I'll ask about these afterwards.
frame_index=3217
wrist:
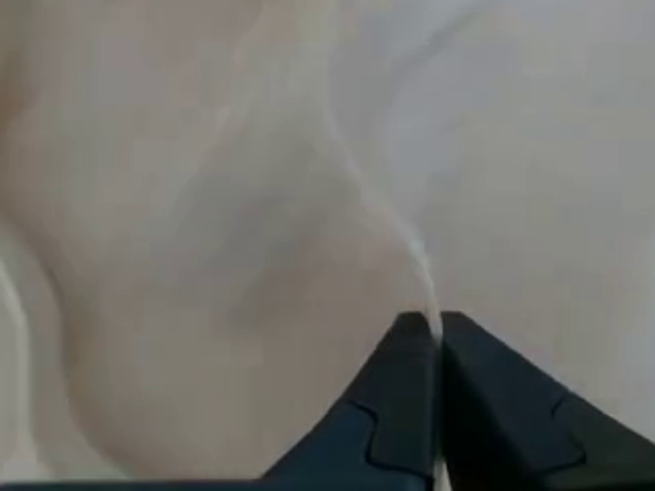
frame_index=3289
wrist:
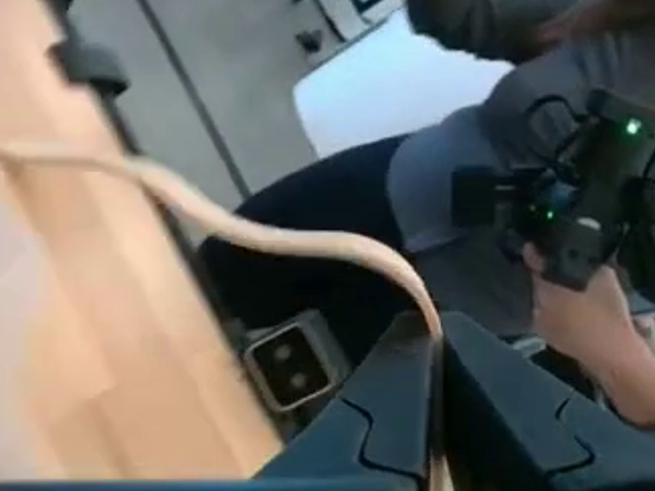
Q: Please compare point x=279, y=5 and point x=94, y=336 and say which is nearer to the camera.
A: Point x=94, y=336, I think.
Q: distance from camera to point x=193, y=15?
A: It's roughly 273.4 cm from the lens.
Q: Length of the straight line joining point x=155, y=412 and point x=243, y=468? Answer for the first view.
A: I'd say 1.9 cm.
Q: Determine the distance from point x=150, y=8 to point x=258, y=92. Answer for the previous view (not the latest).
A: That's roughly 2.5 cm.
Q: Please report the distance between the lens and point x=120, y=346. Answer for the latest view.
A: It's roughly 32.7 cm from the lens.
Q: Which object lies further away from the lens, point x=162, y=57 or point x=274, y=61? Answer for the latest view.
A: Point x=274, y=61 is the more distant one.
